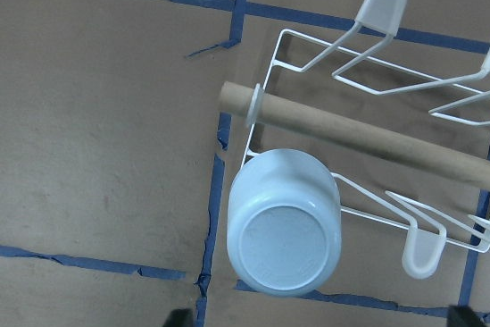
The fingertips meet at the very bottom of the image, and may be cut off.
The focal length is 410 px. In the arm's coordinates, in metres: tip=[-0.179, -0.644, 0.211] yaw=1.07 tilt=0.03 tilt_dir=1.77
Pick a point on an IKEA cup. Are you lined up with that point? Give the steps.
IKEA cup: at (284, 234)
Where the gripper would land: (310, 279)
Error right in the image ≈ -0.013 m
Error up in the image ≈ 0.024 m
Image right, in the arm's axes = (cos(yaw), sin(yaw)) = (cos(1.07), sin(1.07)) = (0.480, 0.877)
Image up, in the arm's axes = (-sin(yaw), cos(yaw)) = (-0.877, 0.480)
Move = error right × image right + error up × image up = -0.013 × (0.480, 0.877) + 0.024 × (-0.877, 0.480) = (-0.027, 0.000) m
Target = tip + move = (-0.179, -0.644) + (-0.027, 0.000) = (-0.206, -0.644) m
Distance to move = √((-0.027)² + 0.000²) = 0.027 m
Lined up (within 0.02 m)? 0.027 ≥ 0.02, so no
